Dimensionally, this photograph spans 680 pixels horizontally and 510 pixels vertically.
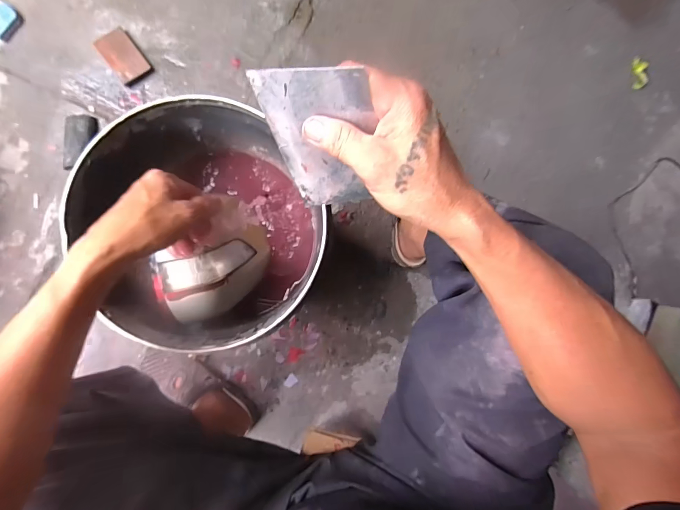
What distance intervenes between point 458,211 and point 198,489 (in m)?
0.415

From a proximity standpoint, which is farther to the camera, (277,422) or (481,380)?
(277,422)

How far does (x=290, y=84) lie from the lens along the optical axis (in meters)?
0.237

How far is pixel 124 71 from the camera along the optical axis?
74.4cm

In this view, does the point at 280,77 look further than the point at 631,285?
No

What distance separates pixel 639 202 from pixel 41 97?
57.73 inches

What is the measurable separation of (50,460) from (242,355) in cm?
42.6

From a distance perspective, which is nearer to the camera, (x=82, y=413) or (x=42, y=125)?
(x=82, y=413)

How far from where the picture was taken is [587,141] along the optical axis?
3.091ft

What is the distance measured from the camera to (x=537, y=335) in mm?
254

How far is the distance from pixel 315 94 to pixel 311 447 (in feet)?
1.701

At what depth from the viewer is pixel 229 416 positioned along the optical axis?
27.21 inches

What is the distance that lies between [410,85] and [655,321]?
0.462m

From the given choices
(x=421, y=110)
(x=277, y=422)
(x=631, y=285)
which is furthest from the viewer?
(x=631, y=285)

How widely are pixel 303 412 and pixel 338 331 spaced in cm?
18.8

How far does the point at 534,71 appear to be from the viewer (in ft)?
2.945

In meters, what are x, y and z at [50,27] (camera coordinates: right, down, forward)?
(-0.631, -0.497, 0.749)

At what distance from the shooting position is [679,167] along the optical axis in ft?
3.012

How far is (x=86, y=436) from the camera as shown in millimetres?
361

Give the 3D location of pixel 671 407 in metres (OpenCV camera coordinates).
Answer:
(0.244, 0.112, 0.248)

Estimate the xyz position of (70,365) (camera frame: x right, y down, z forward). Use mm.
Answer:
(-224, 91, 289)

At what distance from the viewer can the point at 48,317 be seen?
0.263 metres

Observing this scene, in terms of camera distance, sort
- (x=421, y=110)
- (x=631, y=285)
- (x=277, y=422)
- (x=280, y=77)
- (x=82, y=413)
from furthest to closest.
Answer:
1. (x=631, y=285)
2. (x=277, y=422)
3. (x=82, y=413)
4. (x=280, y=77)
5. (x=421, y=110)
